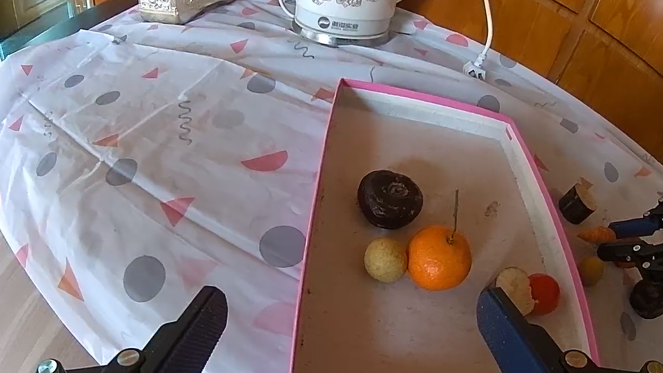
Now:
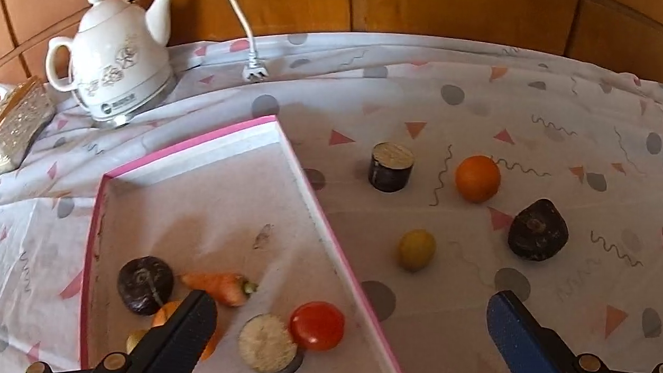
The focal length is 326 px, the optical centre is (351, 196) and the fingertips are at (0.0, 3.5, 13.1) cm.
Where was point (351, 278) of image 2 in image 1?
[571, 269]
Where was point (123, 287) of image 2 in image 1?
[374, 190]
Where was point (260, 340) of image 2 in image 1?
[513, 287]
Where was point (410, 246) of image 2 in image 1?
[592, 268]
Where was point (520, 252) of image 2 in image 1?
[636, 305]
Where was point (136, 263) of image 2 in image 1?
[392, 175]
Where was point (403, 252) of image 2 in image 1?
[584, 268]
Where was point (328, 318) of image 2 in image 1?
[550, 291]
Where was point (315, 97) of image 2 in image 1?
[524, 120]
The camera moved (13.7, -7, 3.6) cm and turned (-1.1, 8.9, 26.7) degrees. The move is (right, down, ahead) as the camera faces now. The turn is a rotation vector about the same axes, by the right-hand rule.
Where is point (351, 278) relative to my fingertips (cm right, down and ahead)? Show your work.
Same point in image 1: (571, 269)
Lens distortion: too large to triangulate
Depth ≈ 18.0 cm
Right of the camera = (x - centre x) · depth / focal length = (351 - 351) · 18.0 / 326 = 0.0 cm
Down from the camera = (y - centre y) · depth / focal length = (278 - 196) · 18.0 / 326 = 4.5 cm
From the fingertips = (right, down, depth) - fingertips = (0.0, 4.5, 18.0) - (0.0, 3.5, 13.1) = (0.0, 1.0, 4.9) cm
Between the fingers? no
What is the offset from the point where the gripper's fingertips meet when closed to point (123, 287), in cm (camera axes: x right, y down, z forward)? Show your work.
Same point in image 1: (374, 190)
Lens distortion: too large to triangulate
Depth ≈ 17.9 cm
Right of the camera ≈ -15.8 cm
Down from the camera ≈ 6.3 cm
From the fingertips = (right, down, depth) - fingertips = (-15.8, 6.3, 17.9) - (0.0, 3.5, 13.1) = (-15.8, 2.8, 4.8) cm
Between the fingers? no
